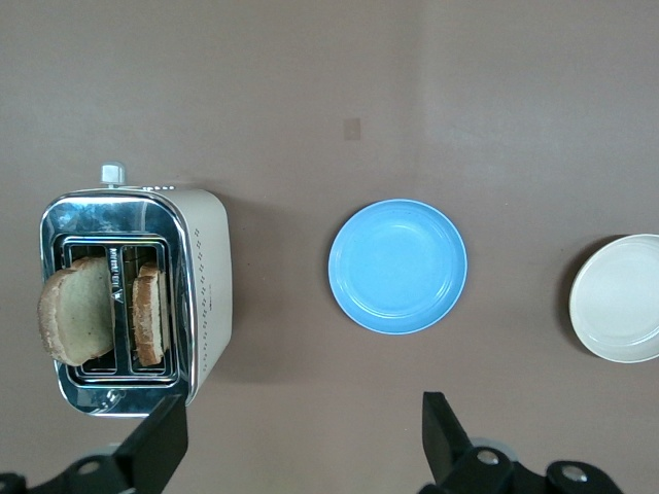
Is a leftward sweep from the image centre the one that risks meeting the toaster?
Yes
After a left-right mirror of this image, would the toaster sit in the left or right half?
Right
